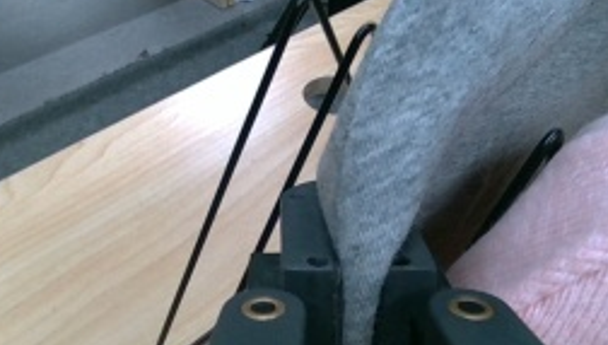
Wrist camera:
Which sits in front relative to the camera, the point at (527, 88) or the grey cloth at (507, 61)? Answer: the grey cloth at (507, 61)
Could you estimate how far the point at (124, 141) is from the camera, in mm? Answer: approximately 378mm
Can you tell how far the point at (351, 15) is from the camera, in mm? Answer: approximately 514mm
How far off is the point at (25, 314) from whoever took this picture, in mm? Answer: approximately 278mm
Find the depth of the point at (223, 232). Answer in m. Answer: approximately 0.325m
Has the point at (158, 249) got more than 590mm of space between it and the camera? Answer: no
